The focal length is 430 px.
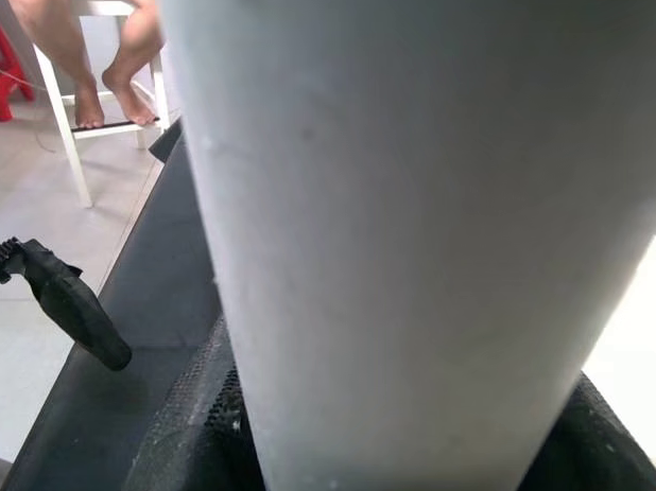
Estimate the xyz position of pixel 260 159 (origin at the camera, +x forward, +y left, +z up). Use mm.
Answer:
(43, 7, 9)

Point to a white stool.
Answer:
(61, 115)

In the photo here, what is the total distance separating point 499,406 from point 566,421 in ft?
0.047

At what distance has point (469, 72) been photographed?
0.117ft

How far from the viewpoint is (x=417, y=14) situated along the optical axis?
0.114 feet

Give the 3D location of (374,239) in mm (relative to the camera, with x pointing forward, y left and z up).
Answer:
(44, -5, 1)

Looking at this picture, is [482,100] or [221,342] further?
[221,342]

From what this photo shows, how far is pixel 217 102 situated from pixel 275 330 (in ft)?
0.089

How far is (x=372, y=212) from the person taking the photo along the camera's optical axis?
42mm

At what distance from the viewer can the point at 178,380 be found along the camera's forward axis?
64mm

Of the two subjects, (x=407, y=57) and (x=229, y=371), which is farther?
(x=229, y=371)

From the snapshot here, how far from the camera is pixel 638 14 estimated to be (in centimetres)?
3.5

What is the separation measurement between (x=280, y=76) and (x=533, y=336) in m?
0.040

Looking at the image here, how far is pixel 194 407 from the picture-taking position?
60 millimetres

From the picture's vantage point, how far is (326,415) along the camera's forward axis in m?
0.057

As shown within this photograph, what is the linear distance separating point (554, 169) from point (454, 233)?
1.1cm

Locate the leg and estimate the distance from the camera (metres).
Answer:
(410, 221), 0.042 metres

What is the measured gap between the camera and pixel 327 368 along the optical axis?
5.4 cm
